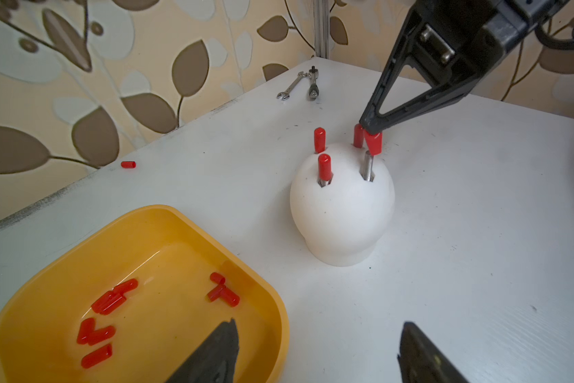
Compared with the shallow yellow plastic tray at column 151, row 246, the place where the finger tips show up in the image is lower.
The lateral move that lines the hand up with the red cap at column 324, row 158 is 0.005 m right.
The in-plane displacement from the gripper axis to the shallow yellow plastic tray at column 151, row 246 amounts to 0.209 m left and 0.086 m down.
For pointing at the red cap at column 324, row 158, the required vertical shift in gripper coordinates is up.
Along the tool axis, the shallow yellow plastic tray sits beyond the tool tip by 0.171 m.
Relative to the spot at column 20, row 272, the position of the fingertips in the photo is lower.
